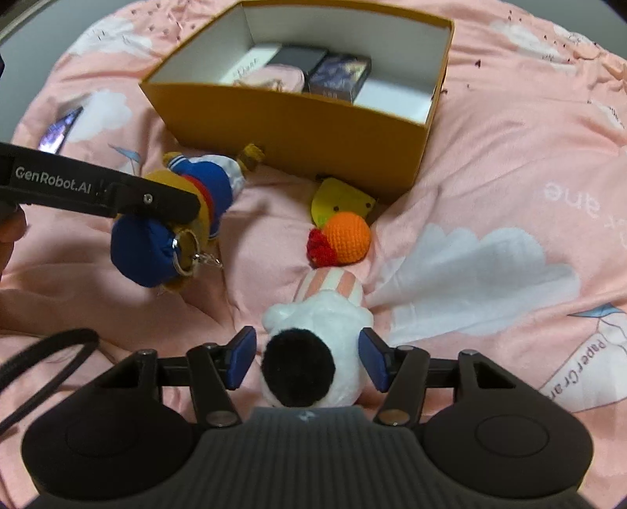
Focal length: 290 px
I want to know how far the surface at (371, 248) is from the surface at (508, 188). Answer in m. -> I get 0.121 metres.
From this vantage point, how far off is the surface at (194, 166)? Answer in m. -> 0.196 metres or so.
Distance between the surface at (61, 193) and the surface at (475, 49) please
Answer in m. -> Estimated: 0.565 metres.
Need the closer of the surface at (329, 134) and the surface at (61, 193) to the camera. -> The surface at (61, 193) is the nearer one.
